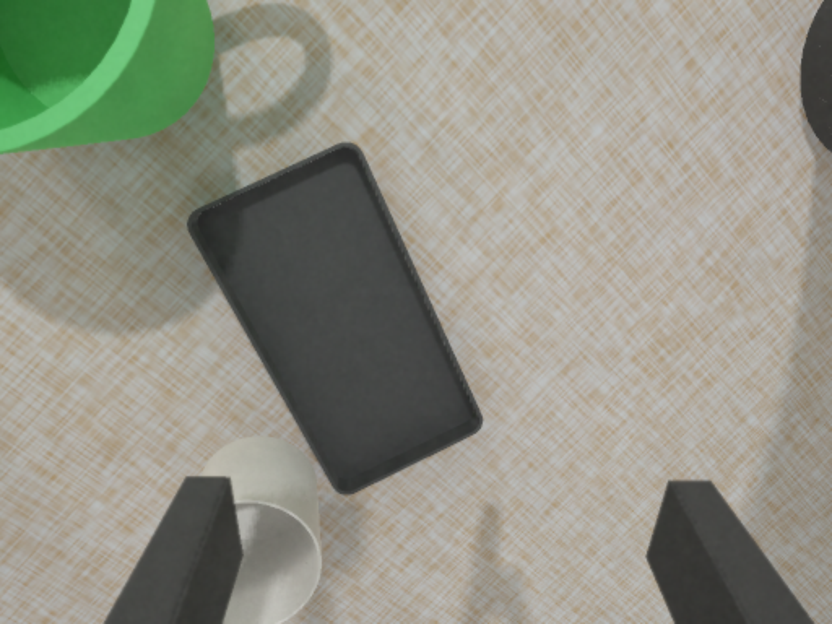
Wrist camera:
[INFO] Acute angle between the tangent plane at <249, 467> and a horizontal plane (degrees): 88
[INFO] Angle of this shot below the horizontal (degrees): 73
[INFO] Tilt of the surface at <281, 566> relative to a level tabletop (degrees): 88
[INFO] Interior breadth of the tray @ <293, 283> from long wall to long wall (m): 0.068
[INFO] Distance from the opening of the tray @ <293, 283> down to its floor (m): 0.011
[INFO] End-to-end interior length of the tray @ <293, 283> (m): 0.131
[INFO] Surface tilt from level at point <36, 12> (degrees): 0
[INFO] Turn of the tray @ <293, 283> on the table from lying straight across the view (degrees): 66
